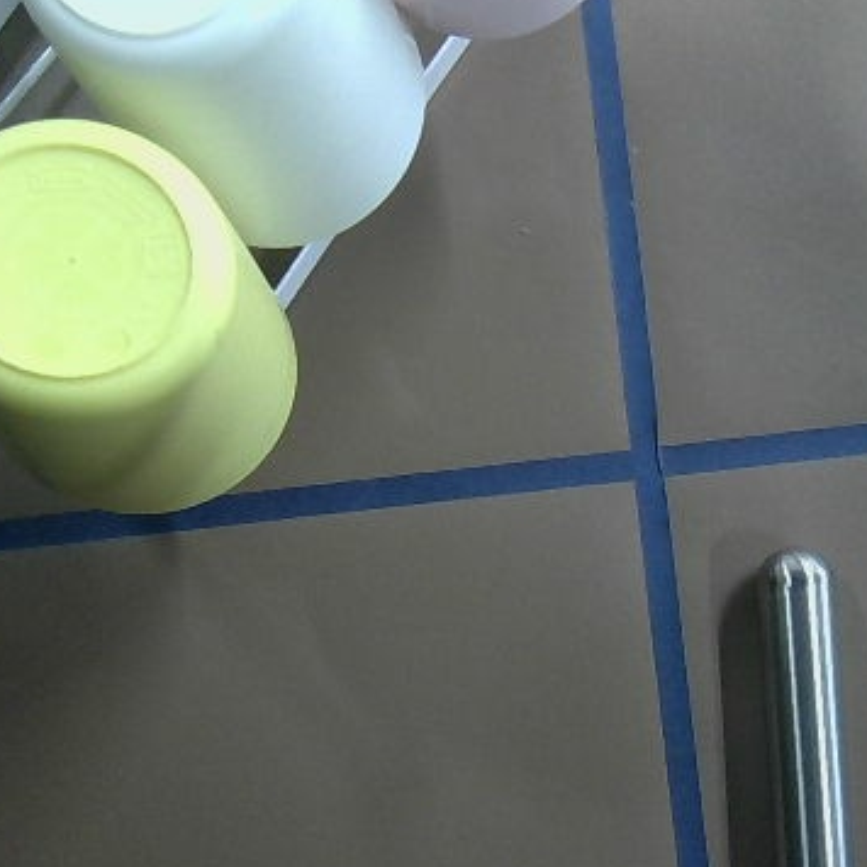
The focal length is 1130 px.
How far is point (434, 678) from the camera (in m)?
0.36
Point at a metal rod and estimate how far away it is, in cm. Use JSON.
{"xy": [797, 583], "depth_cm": 34.9}
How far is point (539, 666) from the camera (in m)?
0.36
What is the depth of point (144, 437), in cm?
22.7
